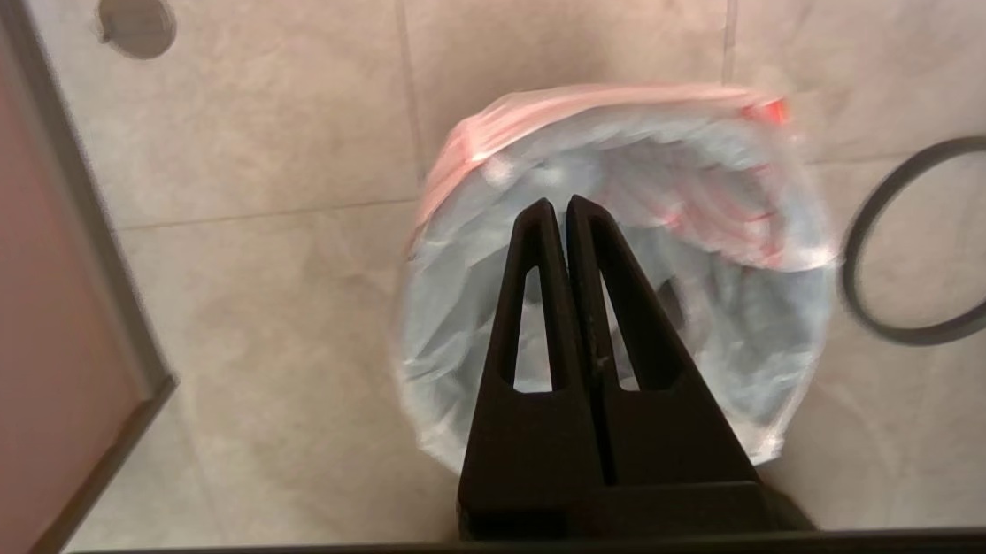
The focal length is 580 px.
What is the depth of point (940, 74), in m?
0.572
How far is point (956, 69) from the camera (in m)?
0.572
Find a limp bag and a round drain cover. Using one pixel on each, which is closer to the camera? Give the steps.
Limp bag: at (674, 152), depth: about 31.4 cm
Round drain cover: at (138, 26), depth: about 49.1 cm
Depths: 31.4 < 49.1
Closer to the camera: limp bag
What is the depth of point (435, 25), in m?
0.513
